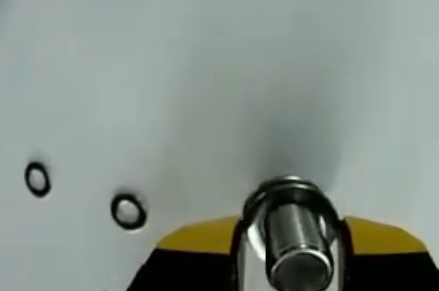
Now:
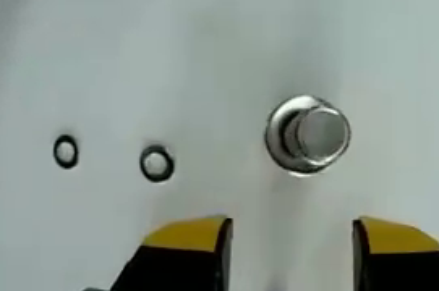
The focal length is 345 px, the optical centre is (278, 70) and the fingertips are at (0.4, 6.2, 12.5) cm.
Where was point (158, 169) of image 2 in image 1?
[130, 217]
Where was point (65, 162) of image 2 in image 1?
[37, 190]
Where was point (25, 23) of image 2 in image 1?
[0, 31]
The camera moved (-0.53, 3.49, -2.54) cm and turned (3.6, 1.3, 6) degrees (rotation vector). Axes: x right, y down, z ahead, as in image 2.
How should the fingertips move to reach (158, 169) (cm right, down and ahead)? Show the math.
In image 1: (130, 217)
Lens distortion: too large to triangulate
Estimated depth ≈ 16.1 cm
Right of the camera ≈ -6.0 cm
Down from the camera ≈ 5.0 cm
From the fingertips = (right, down, depth) − fingertips = (-6.0, 5.0, 16.1) − (0.4, 6.2, 12.5) = (-6.4, -1.2, 3.6) cm
Is that point where the fingertips would close? no
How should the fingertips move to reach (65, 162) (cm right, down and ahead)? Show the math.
In image 1: (37, 190)
Lens distortion: too large to triangulate
Estimated depth ≈ 15.9 cm
Right of the camera ≈ -11.8 cm
Down from the camera ≈ 5.1 cm
From the fingertips = (right, down, depth) − fingertips = (-11.8, 5.1, 15.9) − (0.4, 6.2, 12.5) = (-12.2, -1.1, 3.4) cm
Is that point where the fingertips would close? no
